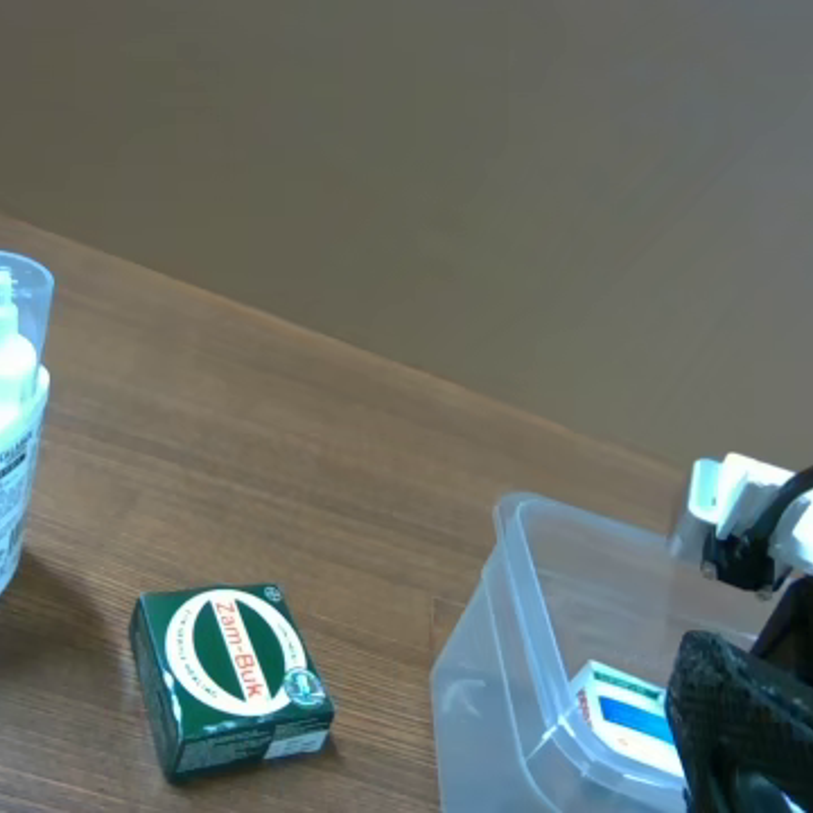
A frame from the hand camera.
I'm about to grab the dark green Zam-Buk box. How wide is it? Give it in m. Answer: 0.063 m
